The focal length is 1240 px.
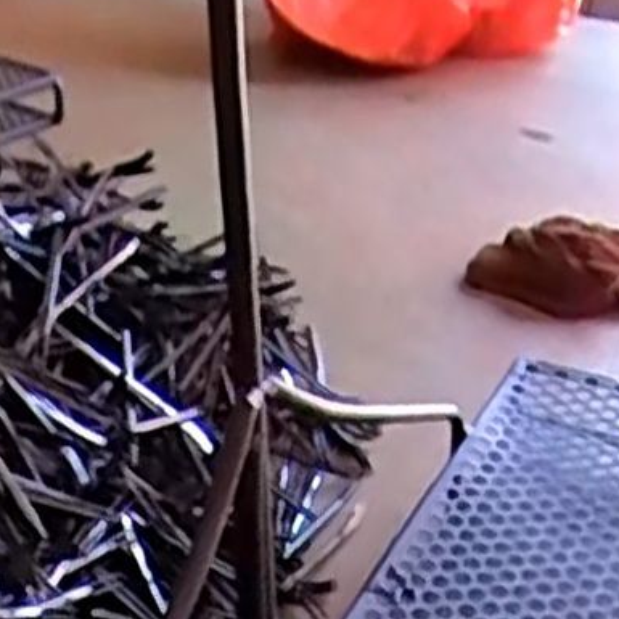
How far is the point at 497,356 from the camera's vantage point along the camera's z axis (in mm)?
843

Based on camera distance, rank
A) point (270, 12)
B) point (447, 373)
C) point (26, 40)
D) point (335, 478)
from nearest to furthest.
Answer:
point (335, 478) → point (447, 373) → point (270, 12) → point (26, 40)

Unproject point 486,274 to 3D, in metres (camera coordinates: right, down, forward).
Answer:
(0.127, -0.025, 0.884)

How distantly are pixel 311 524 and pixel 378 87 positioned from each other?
0.58 meters

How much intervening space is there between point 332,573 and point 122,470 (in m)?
0.13

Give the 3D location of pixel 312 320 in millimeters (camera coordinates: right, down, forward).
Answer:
(2, 8, 855)

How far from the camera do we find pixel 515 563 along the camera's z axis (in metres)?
0.55

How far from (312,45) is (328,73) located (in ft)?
0.10

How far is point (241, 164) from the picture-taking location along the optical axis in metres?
0.38

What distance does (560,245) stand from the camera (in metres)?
0.88

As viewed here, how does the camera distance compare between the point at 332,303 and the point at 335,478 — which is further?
the point at 332,303

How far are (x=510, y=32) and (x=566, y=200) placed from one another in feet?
0.87

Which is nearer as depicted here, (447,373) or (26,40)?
(447,373)

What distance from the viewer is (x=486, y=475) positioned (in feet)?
1.99

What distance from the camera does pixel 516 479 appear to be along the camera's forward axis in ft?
1.98

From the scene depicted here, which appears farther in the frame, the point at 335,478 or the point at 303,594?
the point at 335,478

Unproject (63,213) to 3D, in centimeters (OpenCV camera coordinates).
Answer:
(-12.7, -4.9, 64.9)

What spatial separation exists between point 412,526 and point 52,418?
174 millimetres

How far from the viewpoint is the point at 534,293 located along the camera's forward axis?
2.853 feet

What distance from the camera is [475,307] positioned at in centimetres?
87.8

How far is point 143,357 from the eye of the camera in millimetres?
665

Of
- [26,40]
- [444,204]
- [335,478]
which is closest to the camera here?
[335,478]

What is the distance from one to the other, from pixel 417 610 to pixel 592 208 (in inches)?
24.72
